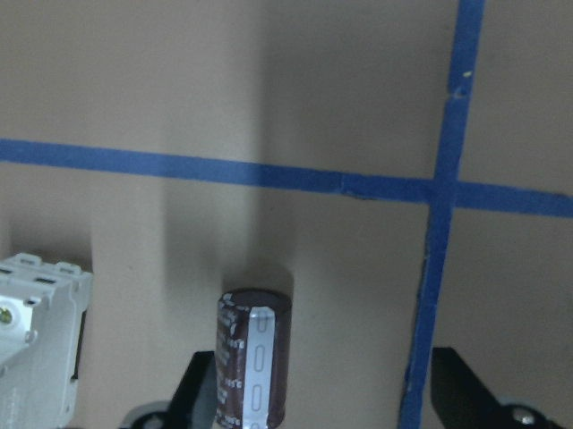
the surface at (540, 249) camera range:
6.9 inches
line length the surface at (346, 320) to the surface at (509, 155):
3.8 inches
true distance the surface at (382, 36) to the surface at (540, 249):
4.3 inches
